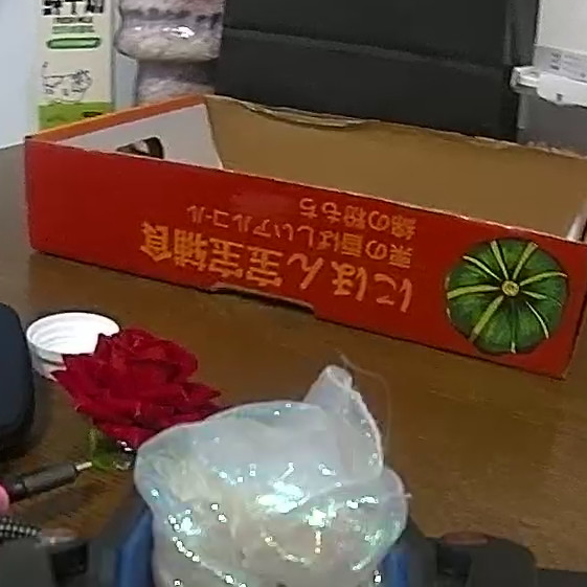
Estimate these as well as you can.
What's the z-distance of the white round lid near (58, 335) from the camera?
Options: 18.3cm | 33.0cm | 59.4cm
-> 33.0cm
